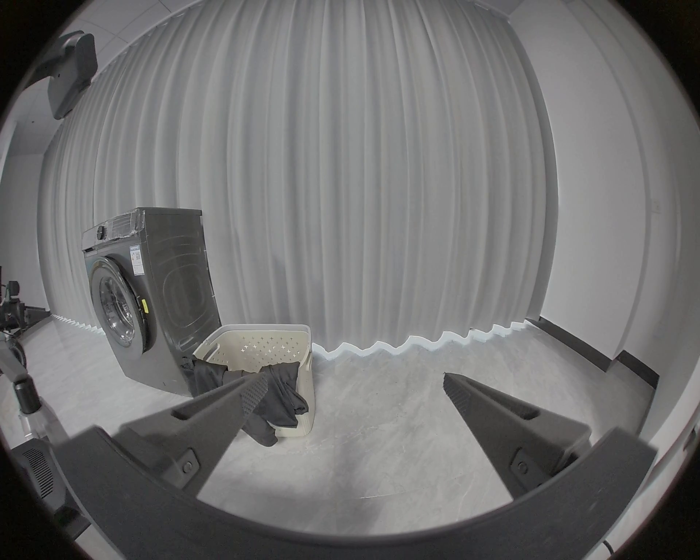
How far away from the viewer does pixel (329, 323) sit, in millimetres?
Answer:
~994 millimetres
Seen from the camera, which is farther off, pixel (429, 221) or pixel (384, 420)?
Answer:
Pixel (429, 221)
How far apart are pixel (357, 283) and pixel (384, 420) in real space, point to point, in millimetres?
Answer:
~645 millimetres
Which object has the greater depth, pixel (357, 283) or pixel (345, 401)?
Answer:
Pixel (357, 283)
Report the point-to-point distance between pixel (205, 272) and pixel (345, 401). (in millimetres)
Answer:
~939 millimetres
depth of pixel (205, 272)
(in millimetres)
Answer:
~854 millimetres
